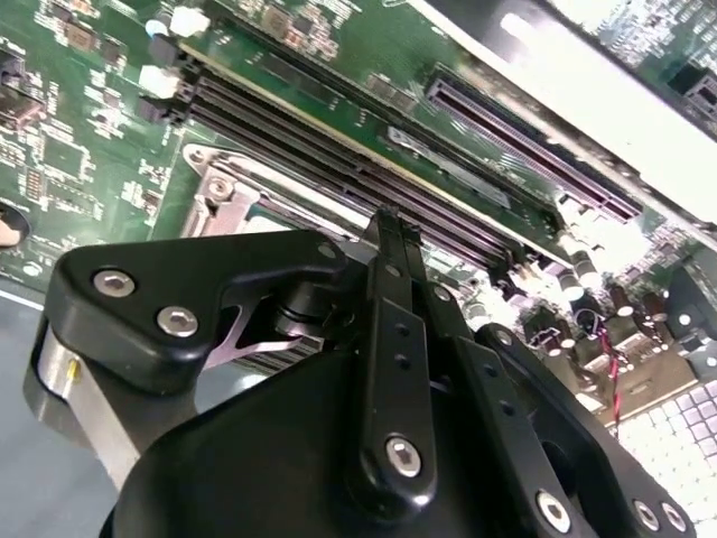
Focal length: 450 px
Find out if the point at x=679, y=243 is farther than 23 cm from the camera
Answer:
Nope
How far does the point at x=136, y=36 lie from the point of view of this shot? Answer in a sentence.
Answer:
It's about 13.9 cm away.
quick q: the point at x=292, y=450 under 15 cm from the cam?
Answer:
Yep
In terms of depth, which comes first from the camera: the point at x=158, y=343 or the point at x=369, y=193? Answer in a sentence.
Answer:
The point at x=158, y=343 is closest.
